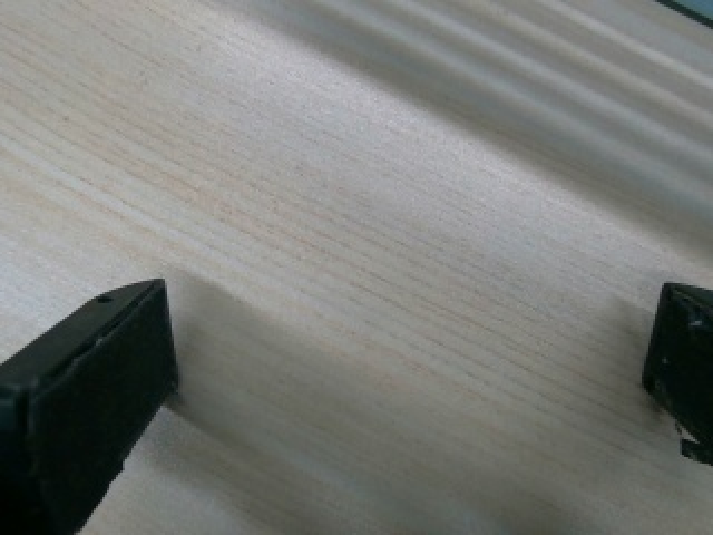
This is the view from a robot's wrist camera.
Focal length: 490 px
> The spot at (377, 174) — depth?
10.1 cm.
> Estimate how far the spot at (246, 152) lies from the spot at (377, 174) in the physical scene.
2.8 cm.
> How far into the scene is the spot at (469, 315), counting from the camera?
9.8 cm.
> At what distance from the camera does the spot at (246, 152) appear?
10.3 cm.
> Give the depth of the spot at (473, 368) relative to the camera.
9.7 cm.
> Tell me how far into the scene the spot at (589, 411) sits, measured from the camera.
9.6 cm.
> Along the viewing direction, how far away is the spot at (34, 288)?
10.1 cm.
